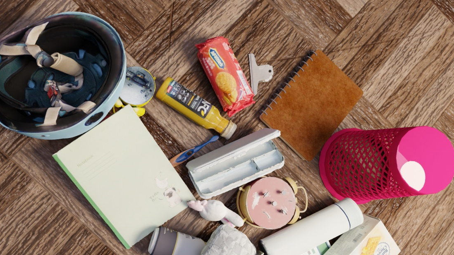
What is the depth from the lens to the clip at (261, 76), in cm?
87.9
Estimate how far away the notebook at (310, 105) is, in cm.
89.5
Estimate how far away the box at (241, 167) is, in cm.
80.1
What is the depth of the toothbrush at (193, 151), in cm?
84.2
